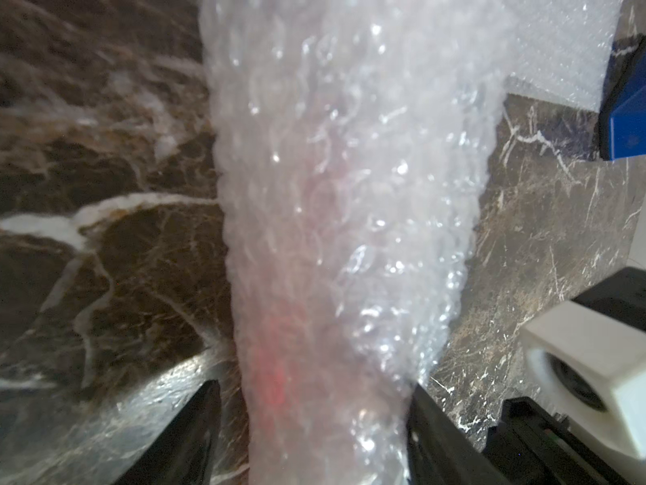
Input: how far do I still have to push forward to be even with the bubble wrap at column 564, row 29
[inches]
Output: 7.5 in
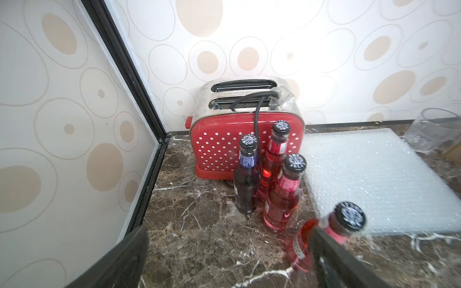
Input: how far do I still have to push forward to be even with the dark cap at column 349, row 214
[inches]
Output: 2.1 in
